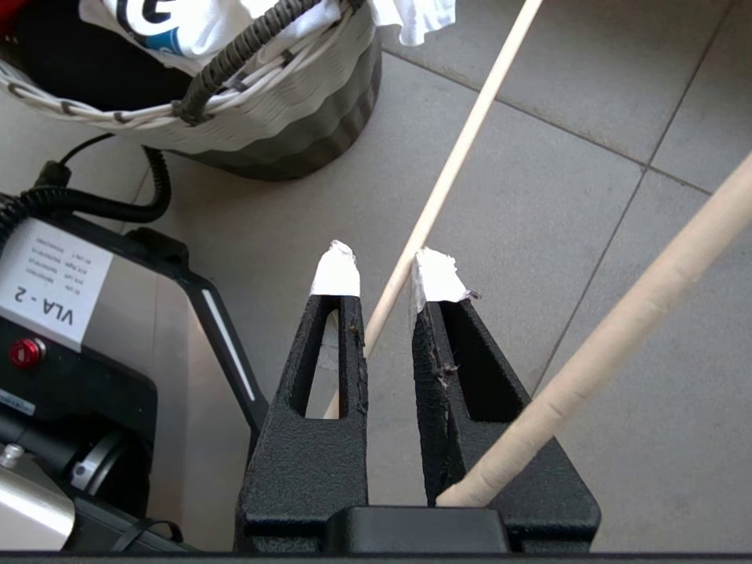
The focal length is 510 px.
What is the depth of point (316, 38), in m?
0.325
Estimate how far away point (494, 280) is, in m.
0.667
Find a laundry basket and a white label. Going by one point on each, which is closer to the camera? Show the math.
Laundry basket: at (267, 118), depth ≈ 39.1 cm
White label: at (52, 271), depth ≈ 45.9 cm
Compare the depths: 39.1 < 45.9
Answer: laundry basket
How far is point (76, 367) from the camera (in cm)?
47.0
